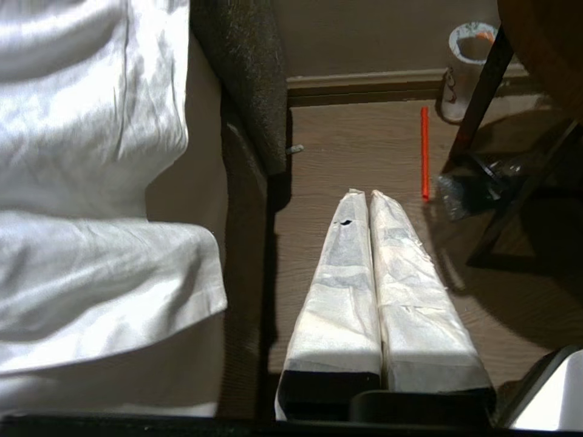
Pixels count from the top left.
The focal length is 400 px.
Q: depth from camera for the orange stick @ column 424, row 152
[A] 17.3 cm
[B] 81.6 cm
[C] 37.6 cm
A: B
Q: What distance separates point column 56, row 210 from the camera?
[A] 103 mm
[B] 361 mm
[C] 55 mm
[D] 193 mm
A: D
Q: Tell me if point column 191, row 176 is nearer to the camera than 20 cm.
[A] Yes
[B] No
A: B
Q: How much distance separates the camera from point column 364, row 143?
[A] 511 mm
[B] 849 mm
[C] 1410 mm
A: B
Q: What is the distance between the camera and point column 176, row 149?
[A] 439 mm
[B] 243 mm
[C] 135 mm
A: B
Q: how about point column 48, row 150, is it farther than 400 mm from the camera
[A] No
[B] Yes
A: A
